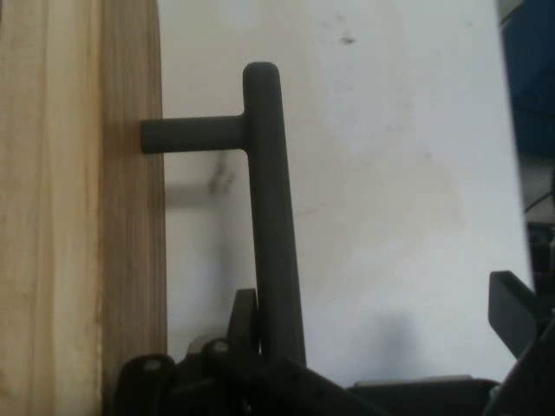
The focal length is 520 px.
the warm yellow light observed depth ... Not visible.
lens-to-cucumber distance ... Cucumber not found.
camera-to-black handle distance ... 17cm.
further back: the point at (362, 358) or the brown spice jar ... No brown spice jar in this image.
